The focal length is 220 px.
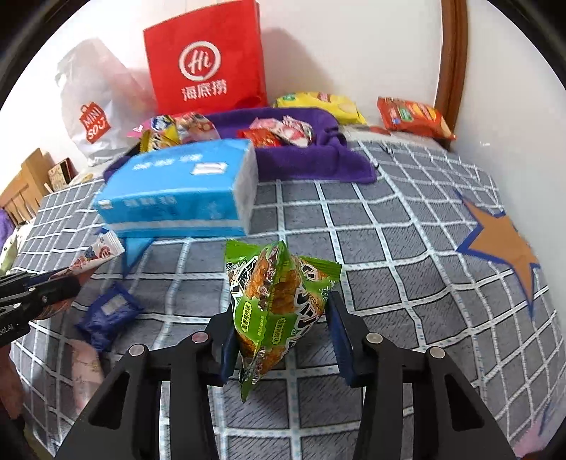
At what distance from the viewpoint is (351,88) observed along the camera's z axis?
1.373 feet

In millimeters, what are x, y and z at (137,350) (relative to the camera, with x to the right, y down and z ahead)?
(-58, 42, 61)

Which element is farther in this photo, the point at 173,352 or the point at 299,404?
the point at 299,404

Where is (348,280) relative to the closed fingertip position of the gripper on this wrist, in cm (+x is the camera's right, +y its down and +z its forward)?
(4.4, -0.8, 2.3)

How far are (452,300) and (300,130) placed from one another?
27.0 cm

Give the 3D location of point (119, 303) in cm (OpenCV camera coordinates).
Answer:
(-12.9, 4.8, 12.5)

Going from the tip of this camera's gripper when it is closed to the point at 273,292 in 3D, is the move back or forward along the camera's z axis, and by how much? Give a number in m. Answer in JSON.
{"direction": "back", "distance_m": 0.054}

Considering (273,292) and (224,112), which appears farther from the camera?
(224,112)

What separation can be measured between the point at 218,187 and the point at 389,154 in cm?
26.2

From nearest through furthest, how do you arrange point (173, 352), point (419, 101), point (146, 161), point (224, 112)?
point (173, 352)
point (146, 161)
point (224, 112)
point (419, 101)

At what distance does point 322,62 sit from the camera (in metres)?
0.375

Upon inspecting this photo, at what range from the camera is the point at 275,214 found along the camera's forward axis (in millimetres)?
202

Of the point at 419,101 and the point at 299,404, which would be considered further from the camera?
the point at 419,101

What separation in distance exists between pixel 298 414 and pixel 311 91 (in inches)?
22.30

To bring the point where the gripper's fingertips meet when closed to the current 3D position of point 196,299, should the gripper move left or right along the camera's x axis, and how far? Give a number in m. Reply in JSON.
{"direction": "left", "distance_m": 0.067}

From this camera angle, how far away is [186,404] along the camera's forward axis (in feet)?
0.146

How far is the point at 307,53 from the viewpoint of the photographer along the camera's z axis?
0.361 m

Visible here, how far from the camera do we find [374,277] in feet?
0.501

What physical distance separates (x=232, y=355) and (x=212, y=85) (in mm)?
433

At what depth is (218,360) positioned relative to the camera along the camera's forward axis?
0.224ft

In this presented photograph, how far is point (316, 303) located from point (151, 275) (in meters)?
0.143

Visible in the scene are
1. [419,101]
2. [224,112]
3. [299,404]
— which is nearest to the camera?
[299,404]

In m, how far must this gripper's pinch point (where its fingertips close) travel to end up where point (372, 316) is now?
0.057

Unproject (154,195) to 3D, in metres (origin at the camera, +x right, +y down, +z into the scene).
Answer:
(-0.104, -0.036, 0.145)

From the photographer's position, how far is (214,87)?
321 mm

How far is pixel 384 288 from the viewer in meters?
0.146

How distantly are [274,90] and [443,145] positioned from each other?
0.449m
